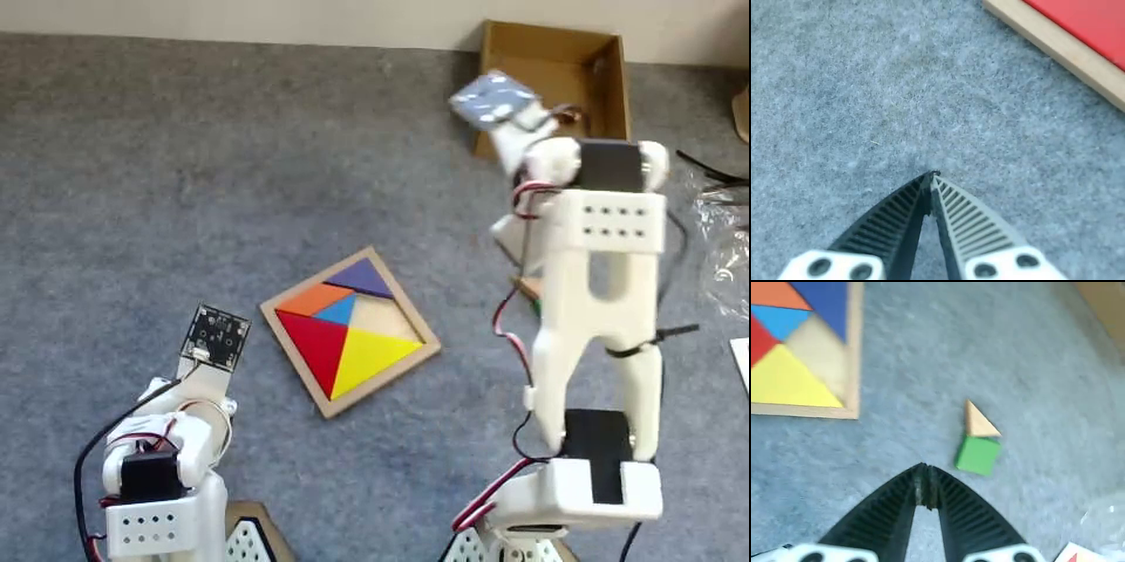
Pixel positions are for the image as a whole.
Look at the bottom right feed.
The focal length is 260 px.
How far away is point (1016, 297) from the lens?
235 mm

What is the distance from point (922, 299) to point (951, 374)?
0.067 m

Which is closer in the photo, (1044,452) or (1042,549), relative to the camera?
(1044,452)

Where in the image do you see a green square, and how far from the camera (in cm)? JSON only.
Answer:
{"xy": [978, 453], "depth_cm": 25.4}

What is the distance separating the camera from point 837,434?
242 mm

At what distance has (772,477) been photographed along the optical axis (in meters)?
0.244

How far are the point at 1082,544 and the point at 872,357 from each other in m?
0.307

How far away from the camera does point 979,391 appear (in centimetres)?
24.9

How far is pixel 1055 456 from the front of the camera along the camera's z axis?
27.5 cm

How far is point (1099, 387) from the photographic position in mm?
264

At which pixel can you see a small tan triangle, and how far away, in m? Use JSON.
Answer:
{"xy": [980, 425], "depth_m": 0.248}

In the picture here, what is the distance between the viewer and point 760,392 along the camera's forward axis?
218mm

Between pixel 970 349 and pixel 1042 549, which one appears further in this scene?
pixel 1042 549

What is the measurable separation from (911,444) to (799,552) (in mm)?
181

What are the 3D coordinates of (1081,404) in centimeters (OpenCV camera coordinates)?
(13.7, -1.8, 26.6)

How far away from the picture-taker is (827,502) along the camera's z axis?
25.5 centimetres

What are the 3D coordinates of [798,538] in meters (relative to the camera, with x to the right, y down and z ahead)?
(-0.142, 0.112, 0.256)

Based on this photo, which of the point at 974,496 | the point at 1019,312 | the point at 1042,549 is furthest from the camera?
the point at 1042,549

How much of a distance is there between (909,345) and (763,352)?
116 mm
